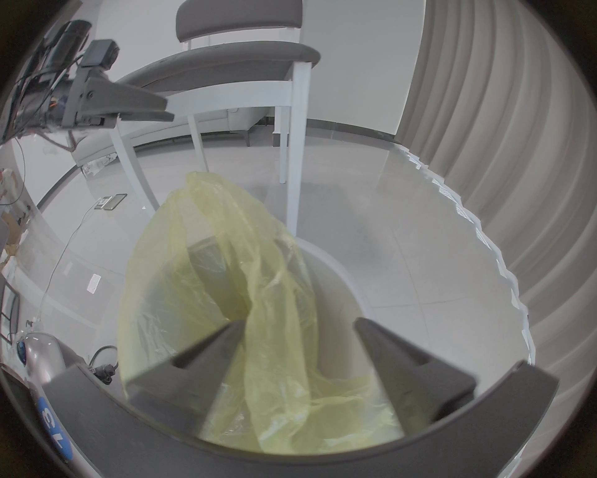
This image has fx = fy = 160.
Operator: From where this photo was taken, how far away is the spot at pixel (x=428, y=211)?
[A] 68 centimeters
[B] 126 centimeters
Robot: A
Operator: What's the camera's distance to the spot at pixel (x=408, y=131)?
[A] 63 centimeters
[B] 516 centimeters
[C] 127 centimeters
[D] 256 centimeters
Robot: C
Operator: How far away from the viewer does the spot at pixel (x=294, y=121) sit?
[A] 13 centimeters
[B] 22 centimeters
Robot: B
